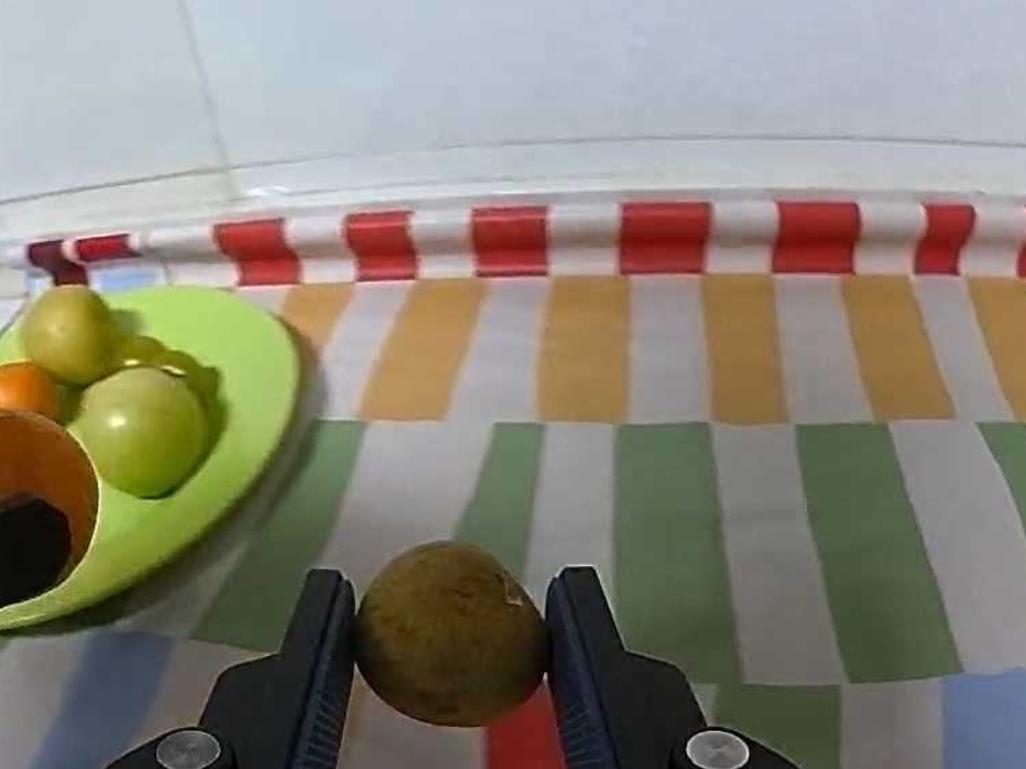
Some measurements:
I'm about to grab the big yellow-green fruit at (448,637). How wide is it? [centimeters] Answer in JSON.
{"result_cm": 2.5}
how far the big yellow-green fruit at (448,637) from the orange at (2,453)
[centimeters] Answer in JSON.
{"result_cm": 9.4}
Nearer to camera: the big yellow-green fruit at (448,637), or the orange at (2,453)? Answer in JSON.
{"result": "big yellow-green fruit"}
